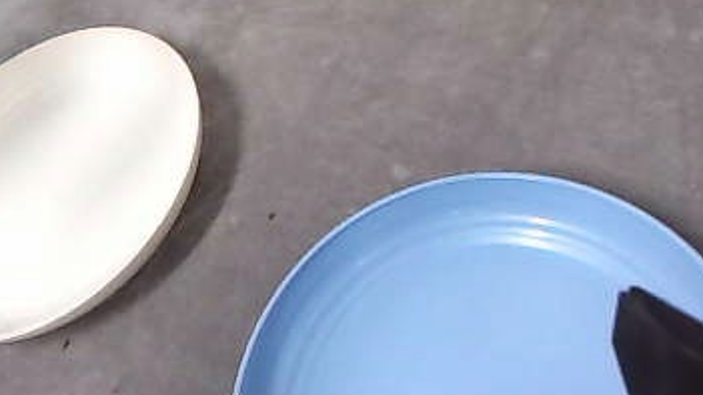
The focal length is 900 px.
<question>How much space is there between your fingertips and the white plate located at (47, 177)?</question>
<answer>The distance separating the white plate located at (47, 177) from the fingertips is 427 millimeters.</answer>
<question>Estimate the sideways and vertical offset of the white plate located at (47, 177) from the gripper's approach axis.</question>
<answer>In the gripper's frame, pointing the fingers straight at the white plate located at (47, 177) calls for a shift of 137 millimeters left and 160 millimeters down.</answer>
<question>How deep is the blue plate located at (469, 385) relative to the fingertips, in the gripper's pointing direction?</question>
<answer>The forward distance from the fingertips along the approach axis to the blue plate located at (469, 385) is 189 millimeters.</answer>
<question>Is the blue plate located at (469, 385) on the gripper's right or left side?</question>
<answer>The blue plate located at (469, 385) lies to the gripper's right.</answer>
